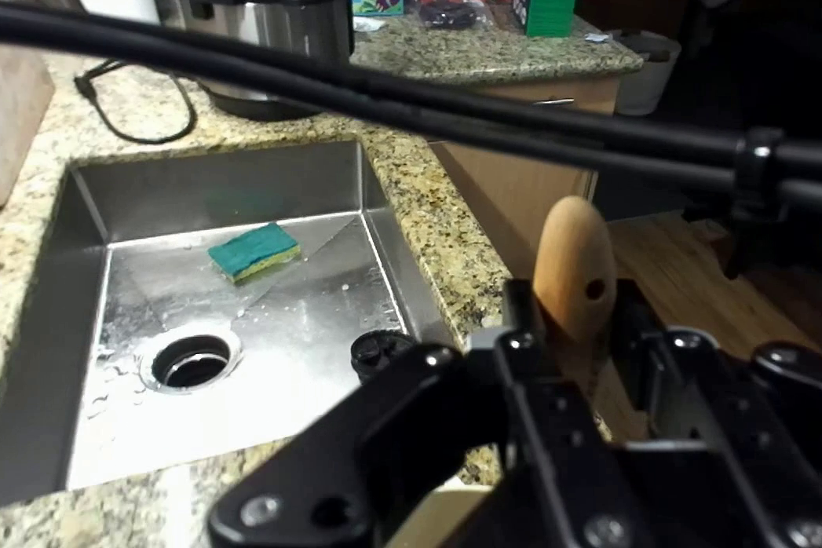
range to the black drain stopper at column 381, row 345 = 28.6 in
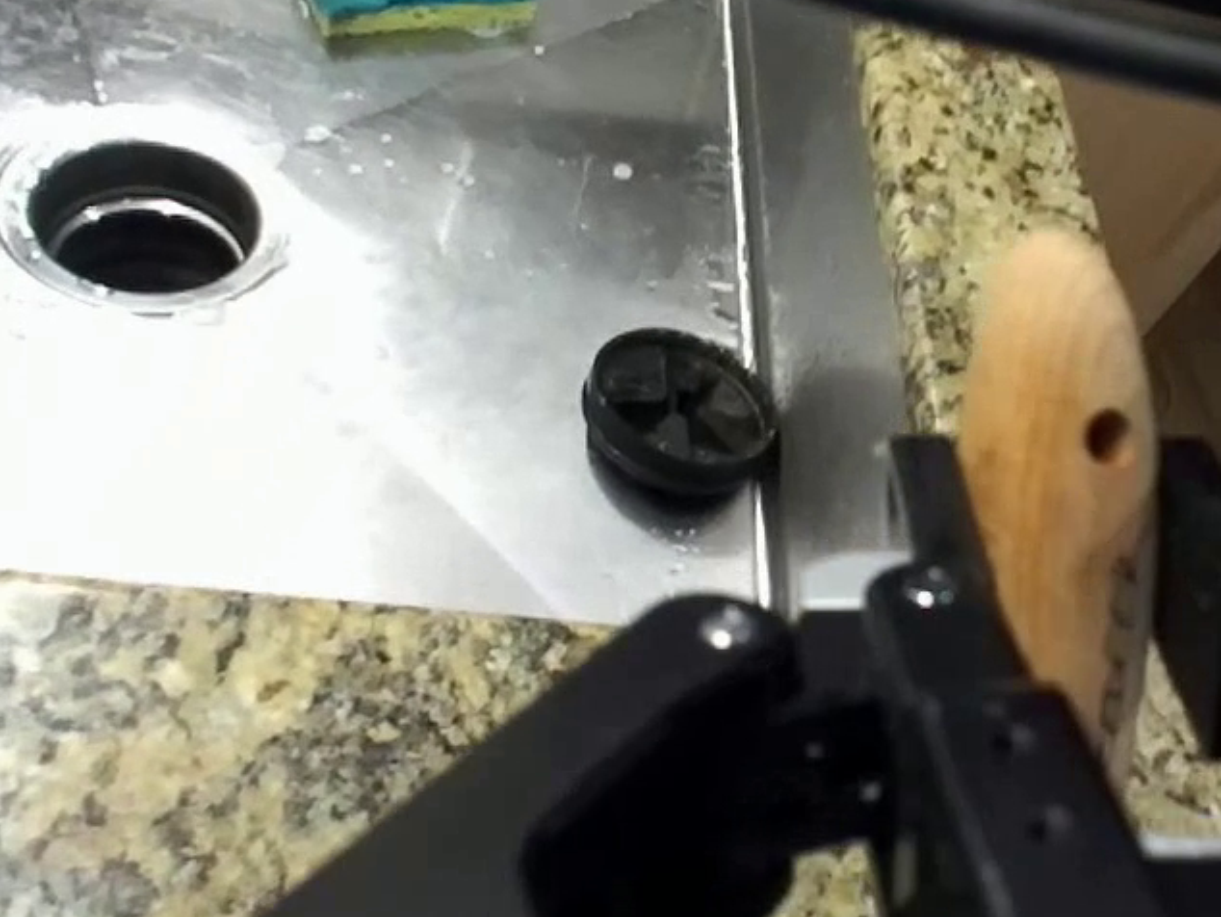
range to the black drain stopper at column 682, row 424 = 23.7 in
